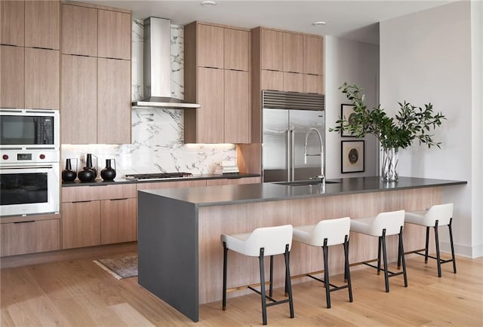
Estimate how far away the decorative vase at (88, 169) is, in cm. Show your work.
Edges: (87, 153), (87, 182)
Actual size ~ 32.9 cm
Size in the image = 182 - 153 = 29 px
Focal length ~ 510 px
Depth = focal length * actual size / size in the image = 510 * 32.9 / 29 = 578.6 cm
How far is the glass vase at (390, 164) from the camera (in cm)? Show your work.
Edges: (389, 148), (389, 181)
Actual size ~ 36.4 cm
Size in the image = 181 - 148 = 33 px
Depth = focal length * actual size / size in the image = 510 * 36.4 / 33 = 562.5 cm
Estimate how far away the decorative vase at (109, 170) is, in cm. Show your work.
Edges: (108, 158), (108, 181)
Actual size ~ 26.9 cm
Size in the image = 181 - 158 = 23 px
Depth = focal length * actual size / size in the image = 510 * 26.9 / 23 = 596.5 cm
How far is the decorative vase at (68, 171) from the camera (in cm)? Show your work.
Edges: (69, 158), (68, 182)
Actual size ~ 27.5 cm
Size in the image = sqrt((69 - 68)**2 + (182 - 158)**2) = 24 px
Depth = focal length * actual size / size in the image = 510 * 27.5 / 24 = 584.4 cm
